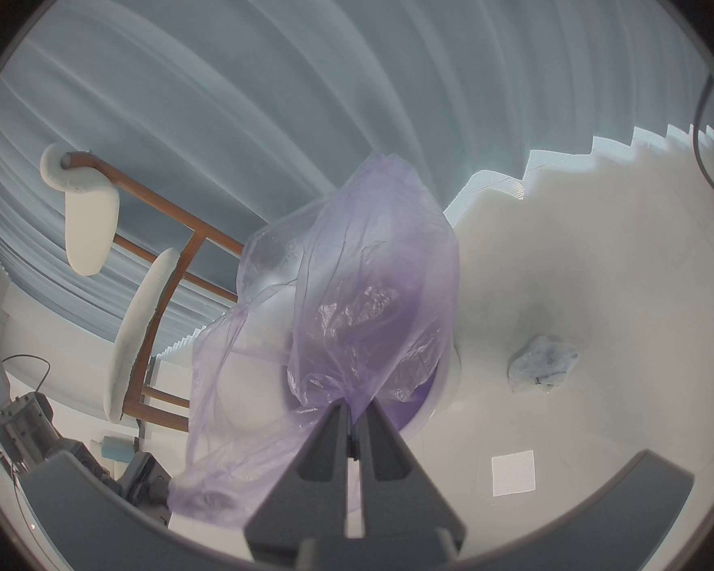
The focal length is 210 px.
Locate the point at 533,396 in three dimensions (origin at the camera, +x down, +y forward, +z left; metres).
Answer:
(0.165, 0.236, -0.267)

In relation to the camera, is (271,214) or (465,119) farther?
(271,214)

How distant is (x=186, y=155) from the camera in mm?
330

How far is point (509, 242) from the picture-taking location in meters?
0.38

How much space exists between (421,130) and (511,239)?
28.8cm

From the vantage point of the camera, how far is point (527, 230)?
14.34 inches

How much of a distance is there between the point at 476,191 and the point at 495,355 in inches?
16.70

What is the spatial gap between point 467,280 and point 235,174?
56.5 centimetres

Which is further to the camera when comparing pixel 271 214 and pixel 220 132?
pixel 271 214

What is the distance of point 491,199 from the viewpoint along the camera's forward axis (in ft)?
1.49

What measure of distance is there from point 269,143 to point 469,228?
1.596 ft

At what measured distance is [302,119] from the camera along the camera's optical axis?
338mm

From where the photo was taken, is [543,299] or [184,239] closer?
[543,299]

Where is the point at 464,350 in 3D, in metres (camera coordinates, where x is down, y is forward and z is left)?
(0.117, 0.350, -0.198)

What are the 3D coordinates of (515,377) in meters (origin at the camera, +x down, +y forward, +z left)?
(0.140, 0.261, -0.247)

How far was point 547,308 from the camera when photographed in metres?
0.28

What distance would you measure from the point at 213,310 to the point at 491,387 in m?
1.18

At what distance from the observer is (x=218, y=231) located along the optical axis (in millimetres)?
422

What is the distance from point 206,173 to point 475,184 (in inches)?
26.25

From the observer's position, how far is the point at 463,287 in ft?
1.35

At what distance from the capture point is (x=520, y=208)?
0.39m
